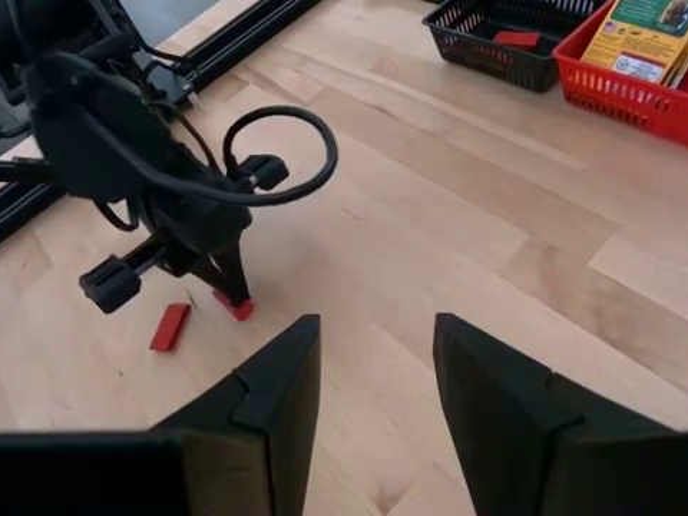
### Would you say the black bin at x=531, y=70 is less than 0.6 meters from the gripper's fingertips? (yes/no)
Yes

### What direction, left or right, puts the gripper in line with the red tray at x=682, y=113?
Right

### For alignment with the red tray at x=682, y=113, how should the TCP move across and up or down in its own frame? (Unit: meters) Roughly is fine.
Right 0.27 meters, then up 0.03 meters

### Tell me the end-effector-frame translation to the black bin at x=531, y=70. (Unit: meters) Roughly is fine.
Right 0.18 meters, then up 0.06 meters, then forward 0.39 meters

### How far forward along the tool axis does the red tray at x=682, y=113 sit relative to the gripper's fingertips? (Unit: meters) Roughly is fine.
0.29 meters

